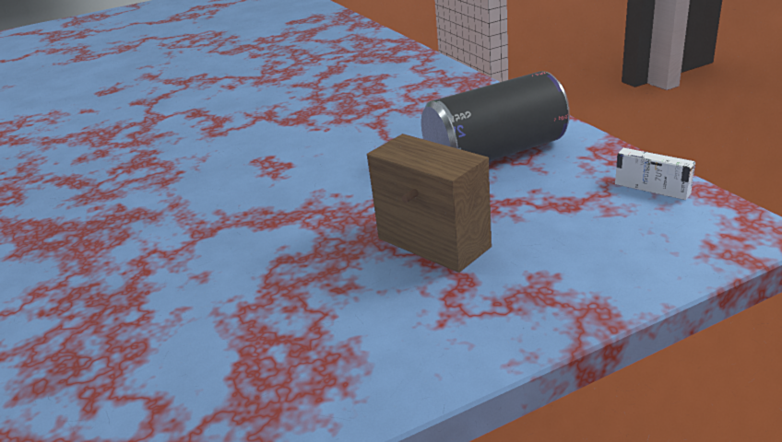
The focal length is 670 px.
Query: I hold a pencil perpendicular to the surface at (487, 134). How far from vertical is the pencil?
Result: 79 deg
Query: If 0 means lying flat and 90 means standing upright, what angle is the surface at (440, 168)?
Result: 0 deg
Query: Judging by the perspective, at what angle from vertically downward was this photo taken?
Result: 59 deg
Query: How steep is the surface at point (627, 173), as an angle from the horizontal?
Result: 90 deg
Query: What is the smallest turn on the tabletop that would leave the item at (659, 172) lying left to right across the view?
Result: 38 deg
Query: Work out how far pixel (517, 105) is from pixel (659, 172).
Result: 5.2 inches
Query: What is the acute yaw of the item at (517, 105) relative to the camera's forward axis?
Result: 70 deg
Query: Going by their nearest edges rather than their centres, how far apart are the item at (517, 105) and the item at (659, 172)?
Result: 2.7 inches
